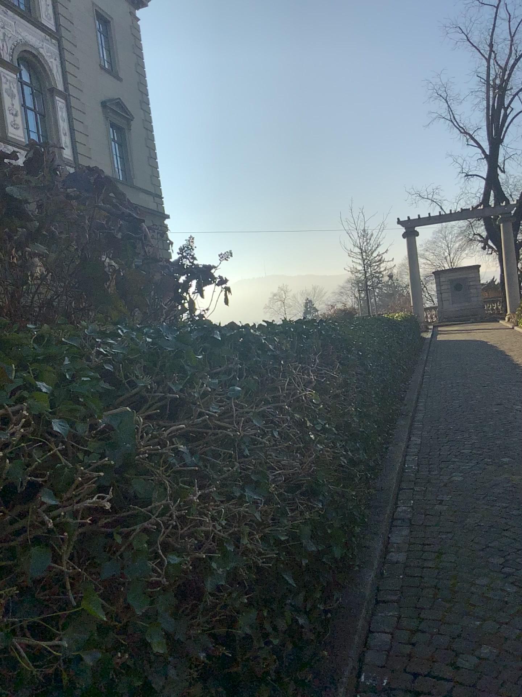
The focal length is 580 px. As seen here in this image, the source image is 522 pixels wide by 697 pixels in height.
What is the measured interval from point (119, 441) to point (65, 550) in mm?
342

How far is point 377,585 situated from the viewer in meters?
3.22

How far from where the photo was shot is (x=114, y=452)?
1.39 meters

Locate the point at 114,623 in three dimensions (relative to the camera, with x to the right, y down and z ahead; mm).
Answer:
(-293, 568, 1164)

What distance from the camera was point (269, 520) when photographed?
210cm

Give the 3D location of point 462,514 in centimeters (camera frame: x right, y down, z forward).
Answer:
(143, 122, 408)

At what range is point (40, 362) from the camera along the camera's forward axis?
53.9 inches

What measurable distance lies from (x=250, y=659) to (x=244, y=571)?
296 mm

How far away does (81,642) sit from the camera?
1.05 metres

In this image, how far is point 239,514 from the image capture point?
187 centimetres

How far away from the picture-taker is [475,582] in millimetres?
3135

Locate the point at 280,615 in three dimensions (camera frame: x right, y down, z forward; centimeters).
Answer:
(7, 90, 190)

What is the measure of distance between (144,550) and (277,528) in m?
0.85

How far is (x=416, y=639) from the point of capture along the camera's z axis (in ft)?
8.84

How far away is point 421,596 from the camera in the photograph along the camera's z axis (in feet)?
10.0
